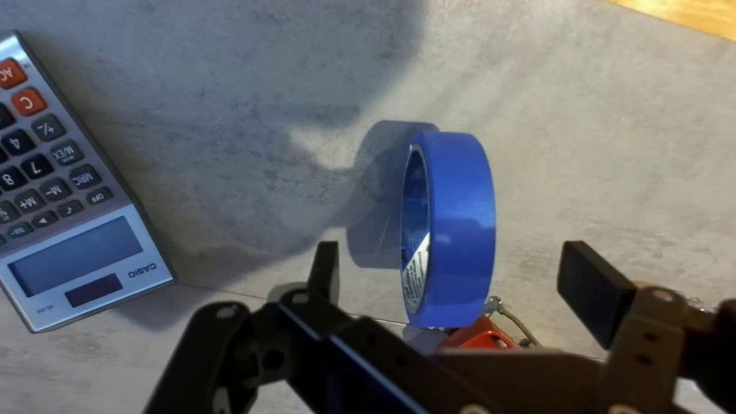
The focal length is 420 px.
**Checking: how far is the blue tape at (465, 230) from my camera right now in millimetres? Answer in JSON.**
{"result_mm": 158}

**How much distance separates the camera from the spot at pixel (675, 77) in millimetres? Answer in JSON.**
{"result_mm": 224}

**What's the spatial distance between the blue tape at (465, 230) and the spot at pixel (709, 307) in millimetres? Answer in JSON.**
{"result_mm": 248}

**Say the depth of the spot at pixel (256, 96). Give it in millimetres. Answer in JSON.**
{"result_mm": 222}

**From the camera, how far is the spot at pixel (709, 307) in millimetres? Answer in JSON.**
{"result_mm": 293}

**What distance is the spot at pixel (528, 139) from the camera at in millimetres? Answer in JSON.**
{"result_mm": 237}

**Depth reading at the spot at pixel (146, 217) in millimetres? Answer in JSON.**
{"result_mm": 239}

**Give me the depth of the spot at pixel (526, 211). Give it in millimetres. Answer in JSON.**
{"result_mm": 259}

